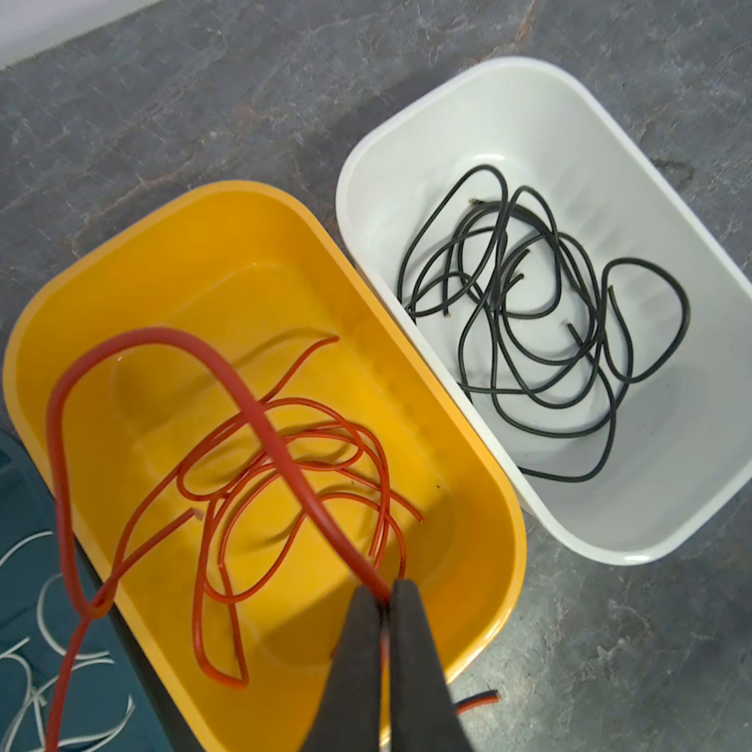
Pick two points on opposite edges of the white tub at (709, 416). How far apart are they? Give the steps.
True size: about 24.5 cm
Edges: (412, 105), (722, 504)
Size in the image = sqrt((722 - 412)^2 + (504 - 105)^2) = 505 px
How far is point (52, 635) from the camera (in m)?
0.229
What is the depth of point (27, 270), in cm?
26.9
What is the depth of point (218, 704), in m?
0.182
